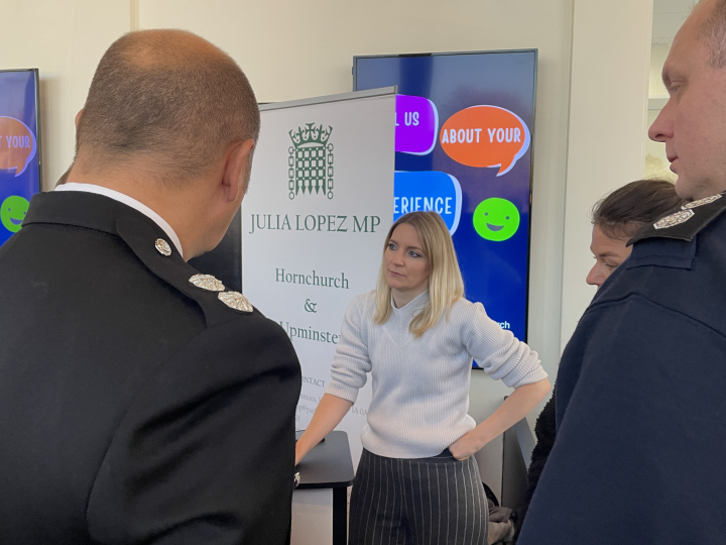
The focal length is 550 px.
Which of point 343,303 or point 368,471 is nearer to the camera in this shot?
point 368,471

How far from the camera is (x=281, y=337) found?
0.76m

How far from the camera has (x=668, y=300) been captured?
48 cm

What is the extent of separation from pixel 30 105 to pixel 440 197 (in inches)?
101

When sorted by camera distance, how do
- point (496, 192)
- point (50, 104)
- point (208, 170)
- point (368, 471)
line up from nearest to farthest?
point (208, 170) → point (368, 471) → point (496, 192) → point (50, 104)

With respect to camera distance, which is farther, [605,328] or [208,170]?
[208,170]

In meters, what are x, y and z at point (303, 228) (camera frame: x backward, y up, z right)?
(-2.40, 0.19, -0.26)

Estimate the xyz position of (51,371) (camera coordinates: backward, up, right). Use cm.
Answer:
(-64, -11, -35)

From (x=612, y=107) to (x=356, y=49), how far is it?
142 centimetres

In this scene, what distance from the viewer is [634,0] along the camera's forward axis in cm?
270

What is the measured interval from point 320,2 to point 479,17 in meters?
0.91

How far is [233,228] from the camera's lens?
3.15 m

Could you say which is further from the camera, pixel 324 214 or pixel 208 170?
pixel 324 214

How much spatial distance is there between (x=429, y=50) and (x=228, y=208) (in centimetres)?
244

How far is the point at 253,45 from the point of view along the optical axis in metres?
3.27

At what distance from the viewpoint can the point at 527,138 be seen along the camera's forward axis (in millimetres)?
2825

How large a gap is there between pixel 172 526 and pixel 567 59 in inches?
115

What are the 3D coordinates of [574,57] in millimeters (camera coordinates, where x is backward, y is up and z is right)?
(-2777, 1099, 1079)

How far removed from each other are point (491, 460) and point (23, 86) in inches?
140

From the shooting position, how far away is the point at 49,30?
353cm

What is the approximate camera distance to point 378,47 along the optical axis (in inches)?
121

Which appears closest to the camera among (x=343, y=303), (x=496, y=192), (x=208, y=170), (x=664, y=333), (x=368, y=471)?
(x=664, y=333)

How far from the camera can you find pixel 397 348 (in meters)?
1.90
